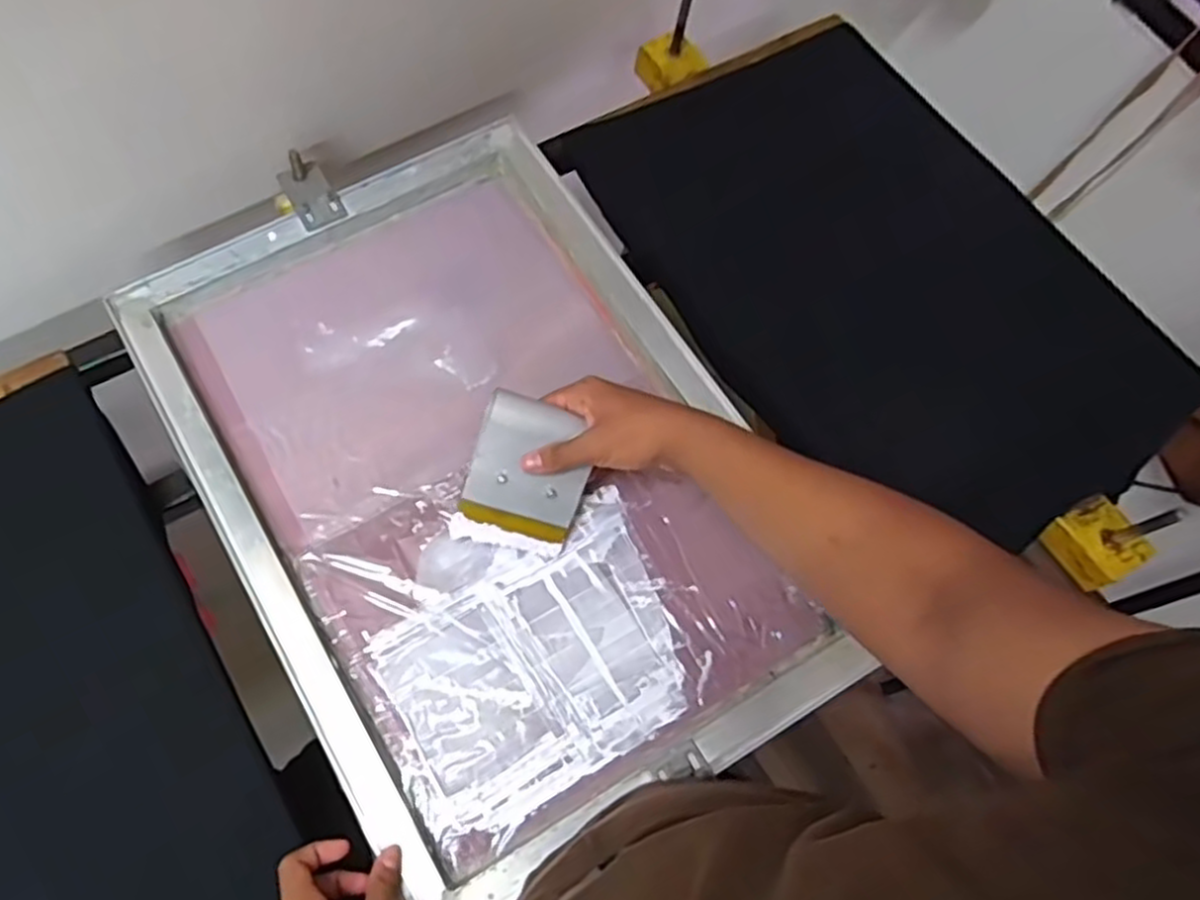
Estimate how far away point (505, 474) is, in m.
0.641
